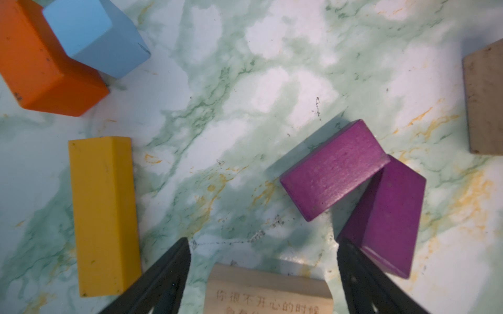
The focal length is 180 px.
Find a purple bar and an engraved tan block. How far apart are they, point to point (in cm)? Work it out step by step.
Purple bar: pixel (335, 171), depth ≈ 10.3 cm
Engraved tan block: pixel (269, 290), depth ≈ 10.4 cm
Difference across the image ≈ 7.6 cm
Depth difference = 10.4 − 10.3 = 0.1 cm
Total distance = √(difference across the image² + depth difference²) = √(7.6² + 0.1²) = 7.6 cm
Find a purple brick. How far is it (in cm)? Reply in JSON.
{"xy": [383, 214], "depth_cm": 10.0}
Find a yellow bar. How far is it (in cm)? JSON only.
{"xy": [103, 214], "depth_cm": 10.7}
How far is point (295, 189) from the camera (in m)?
0.104
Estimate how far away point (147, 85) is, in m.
0.123
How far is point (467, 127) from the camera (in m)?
0.113
